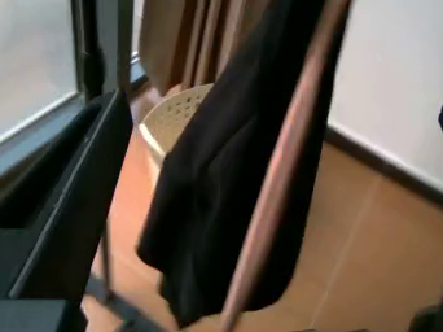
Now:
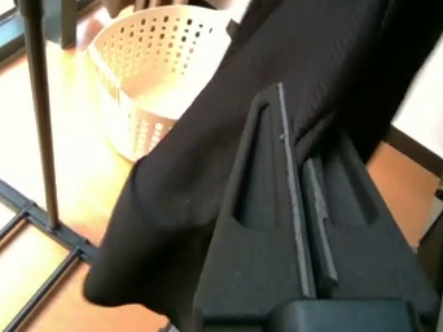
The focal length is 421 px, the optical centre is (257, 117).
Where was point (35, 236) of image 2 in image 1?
[92, 306]
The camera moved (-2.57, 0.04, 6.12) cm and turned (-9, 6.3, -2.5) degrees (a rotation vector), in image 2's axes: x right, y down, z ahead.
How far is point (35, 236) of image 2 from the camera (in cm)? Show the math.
Same point in image 1: (92, 306)
Lens distortion: small
Without the rotation = (92, 306) rotated by (9, -6.3, 2.5) degrees = (40, 230)
Parallax in y = 230 - 236 = -6 px, too small to triangulate
Estimated depth ≈ 102.1 cm
